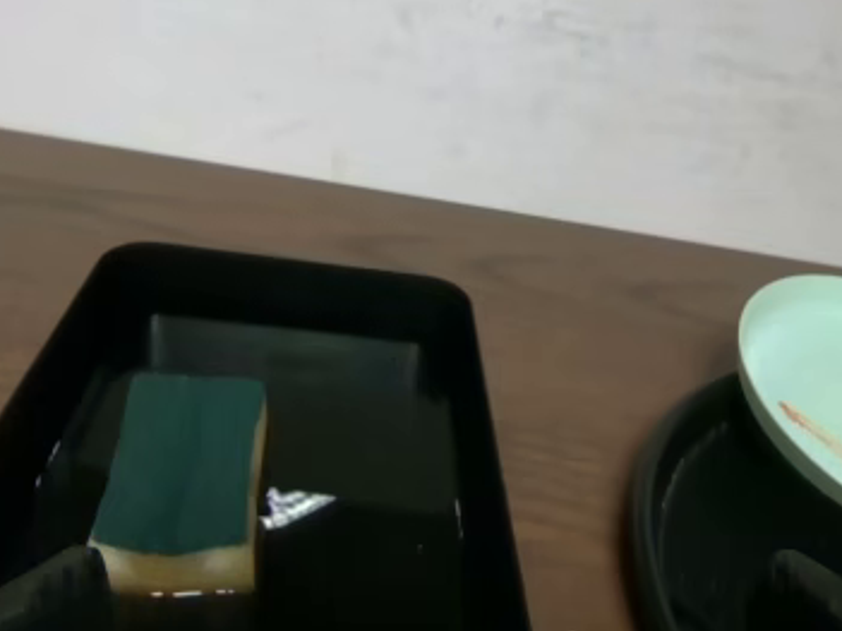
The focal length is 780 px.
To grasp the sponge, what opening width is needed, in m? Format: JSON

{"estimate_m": 0.053}

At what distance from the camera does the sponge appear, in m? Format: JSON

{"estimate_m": 0.267}

